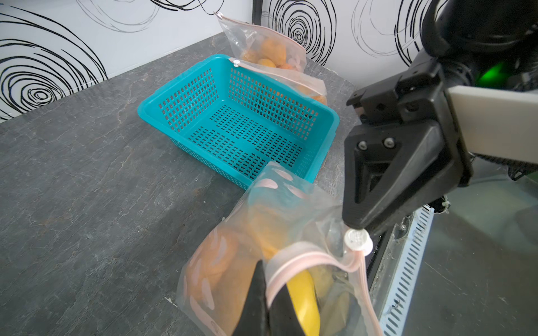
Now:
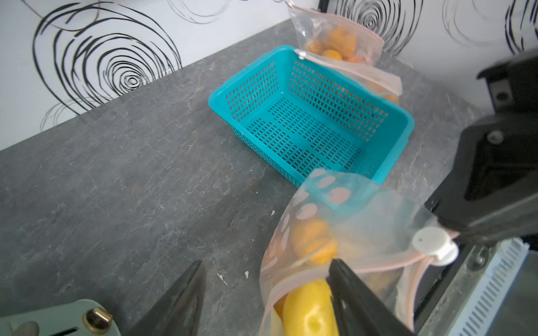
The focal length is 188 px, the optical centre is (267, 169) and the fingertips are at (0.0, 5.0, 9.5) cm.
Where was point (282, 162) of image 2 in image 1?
[227, 167]
